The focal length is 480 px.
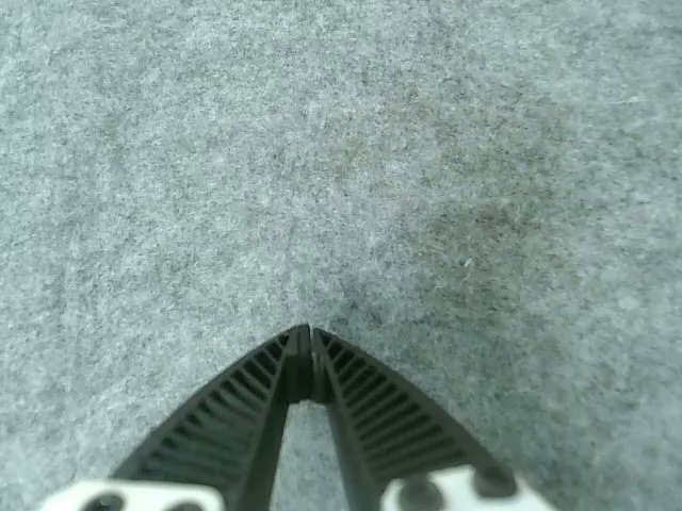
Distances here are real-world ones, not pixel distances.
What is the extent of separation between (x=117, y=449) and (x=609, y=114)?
202 millimetres

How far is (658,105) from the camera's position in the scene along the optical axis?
0.174 meters

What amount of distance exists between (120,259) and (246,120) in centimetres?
6.8

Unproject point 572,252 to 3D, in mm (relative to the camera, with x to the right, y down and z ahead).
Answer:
(77, -1, 160)

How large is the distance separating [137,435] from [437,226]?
11.9 centimetres

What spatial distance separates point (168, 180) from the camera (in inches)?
7.00

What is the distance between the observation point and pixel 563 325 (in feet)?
0.504

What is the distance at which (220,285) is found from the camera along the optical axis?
0.542 ft

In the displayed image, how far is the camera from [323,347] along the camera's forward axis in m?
0.120

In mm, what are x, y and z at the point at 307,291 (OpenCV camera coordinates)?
(-11, 12, 163)

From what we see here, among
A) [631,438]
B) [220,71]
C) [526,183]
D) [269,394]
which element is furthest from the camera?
[220,71]

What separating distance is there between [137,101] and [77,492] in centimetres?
15.7

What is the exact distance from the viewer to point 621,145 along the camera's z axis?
170 millimetres

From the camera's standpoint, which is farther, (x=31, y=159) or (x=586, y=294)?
(x=31, y=159)

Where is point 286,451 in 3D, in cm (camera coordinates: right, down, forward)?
(-1.6, 6.0, 14.8)

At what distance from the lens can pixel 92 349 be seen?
161 mm

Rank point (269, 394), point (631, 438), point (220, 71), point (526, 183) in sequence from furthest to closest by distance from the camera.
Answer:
point (220, 71)
point (526, 183)
point (631, 438)
point (269, 394)

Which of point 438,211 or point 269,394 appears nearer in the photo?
point 269,394

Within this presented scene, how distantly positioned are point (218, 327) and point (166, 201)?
0.051m

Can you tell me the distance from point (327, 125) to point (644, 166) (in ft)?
0.369

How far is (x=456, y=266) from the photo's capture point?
161 millimetres

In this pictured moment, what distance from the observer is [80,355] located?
0.161 meters

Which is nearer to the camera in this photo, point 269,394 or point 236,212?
point 269,394
